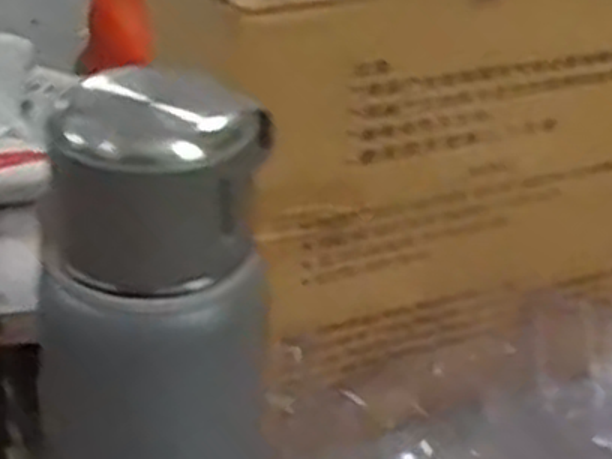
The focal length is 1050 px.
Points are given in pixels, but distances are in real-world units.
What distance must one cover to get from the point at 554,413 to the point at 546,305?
8.3 cm

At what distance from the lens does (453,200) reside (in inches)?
21.10

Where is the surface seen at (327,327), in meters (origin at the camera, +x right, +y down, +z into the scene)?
(0.012, 0.051, 0.545)

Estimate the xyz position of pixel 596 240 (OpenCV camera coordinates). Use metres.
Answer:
(0.168, 0.006, 0.594)

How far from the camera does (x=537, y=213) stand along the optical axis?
22.32 inches

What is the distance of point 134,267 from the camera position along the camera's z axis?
345mm

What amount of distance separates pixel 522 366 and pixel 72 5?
673 millimetres

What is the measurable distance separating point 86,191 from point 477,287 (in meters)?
0.298

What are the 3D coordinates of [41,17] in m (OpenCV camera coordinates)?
(-0.258, -0.209, 1.065)

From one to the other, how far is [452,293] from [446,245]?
0.111 feet

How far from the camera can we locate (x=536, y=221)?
569mm

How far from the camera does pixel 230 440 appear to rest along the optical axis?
1.429 ft

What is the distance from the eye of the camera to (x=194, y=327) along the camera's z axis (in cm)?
36.2

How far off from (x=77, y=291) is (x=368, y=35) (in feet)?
0.584

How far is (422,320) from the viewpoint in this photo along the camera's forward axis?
1.879 feet

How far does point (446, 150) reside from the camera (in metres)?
0.515

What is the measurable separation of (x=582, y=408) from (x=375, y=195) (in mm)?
156

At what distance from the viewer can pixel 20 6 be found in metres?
1.032

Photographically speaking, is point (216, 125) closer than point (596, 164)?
Yes
